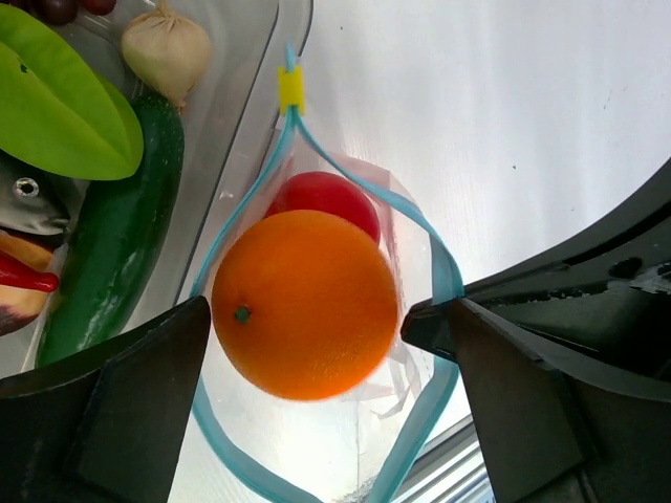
Compute the depth of the red toy tomato at pixel [320, 191] in camera coordinates. Reply in plain English.
Somewhere near 24.6 cm.
teleop check: sideways distance from claw to the red toy tomato at pixel [320, 191]? Reply in plain English.
My estimate is 0.9 cm to the left.
I need to line up with the cucumber at pixel [120, 233]. How far sideways? Reply in plain English.
It comes to 11.3 cm to the left.
Measured only along the gripper's pointing direction, how far away from the fingertips is the cucumber at pixel [120, 233]? Reply in plain English.
Around 6.5 cm forward.
